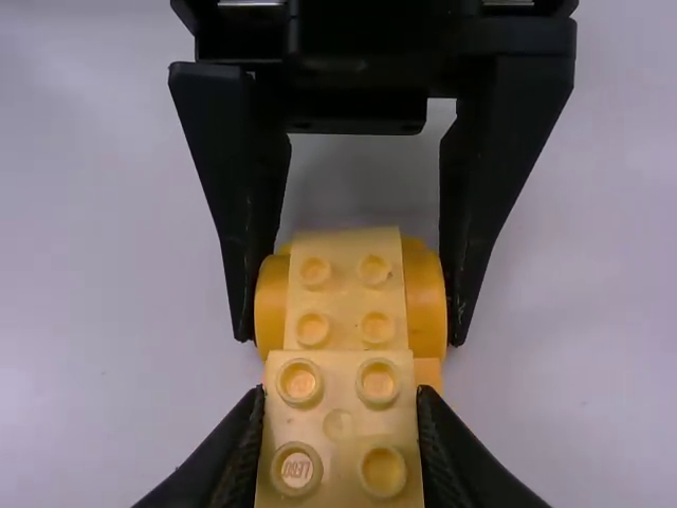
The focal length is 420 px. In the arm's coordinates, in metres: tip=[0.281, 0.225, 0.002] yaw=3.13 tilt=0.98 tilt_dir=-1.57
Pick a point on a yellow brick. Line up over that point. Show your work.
Yellow brick: pixel (340, 449)
Spot straight below the gripper: (342, 411)
Gap right in the image ≈ -0.001 m
Gap up in the image ≈ -0.009 m
Image right, in the arm's axes = (cos(yaw), sin(yaw)) = (cos(3.13), sin(3.13)) = (-1.000, 0.012)
Image up, in the arm's axes = (-sin(yaw), cos(yaw)) = (-0.012, -1.000)
Move = gap right * image right + gap up * image up = -0.001 * (-1.000, 0.012) + (-0.009) * (-0.012, -1.000) = (0.001, 0.009) m
Goal = tip + move = (0.281, 0.225) + (0.001, 0.009) = (0.282, 0.234) m
Distance to move = sqrt(0.001^2 + 0.009^2) = 0.009 m
Lined up before the move (within 0.02 m)? 0.009 < 0.02, so yes
